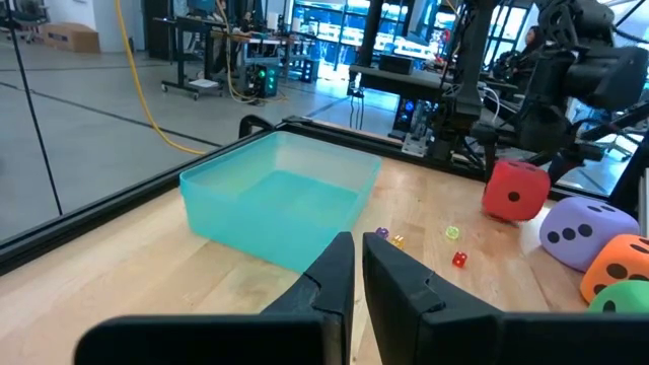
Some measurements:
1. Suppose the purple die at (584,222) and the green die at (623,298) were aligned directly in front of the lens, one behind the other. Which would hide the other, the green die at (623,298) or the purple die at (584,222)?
the green die
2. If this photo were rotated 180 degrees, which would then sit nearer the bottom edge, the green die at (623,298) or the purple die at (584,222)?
the purple die
